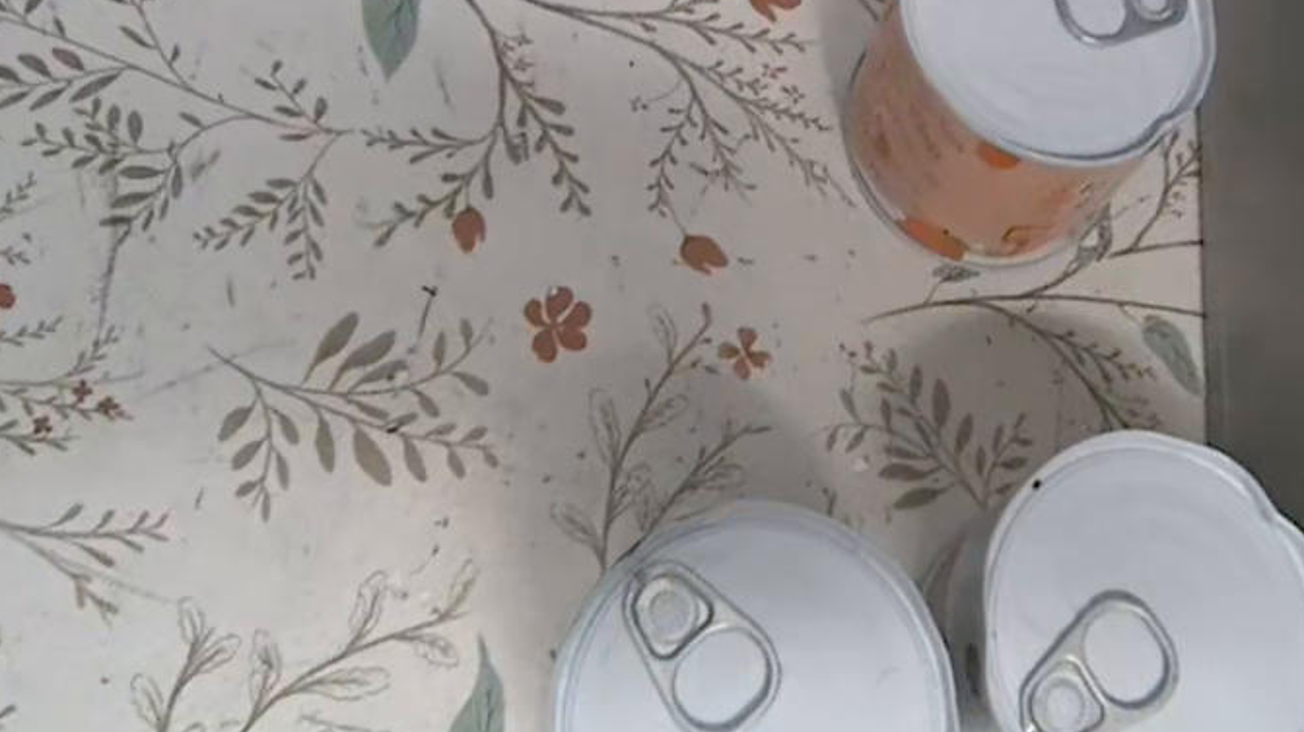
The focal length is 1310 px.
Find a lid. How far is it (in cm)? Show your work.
Position in the image: (758, 699)
Edge pixels: (556, 728), (953, 728)
Apparent size = 953 - 556 = 397 px
True size ≈ 7.2 cm
Distance = focal length × true size / apparent size = 1310 × 7.2 / 397 = 23.8 cm
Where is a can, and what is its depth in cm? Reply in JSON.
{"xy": [1044, 45], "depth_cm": 29.5}
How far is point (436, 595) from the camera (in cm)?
29.2
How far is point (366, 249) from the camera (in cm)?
31.3
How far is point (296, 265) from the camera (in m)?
0.309
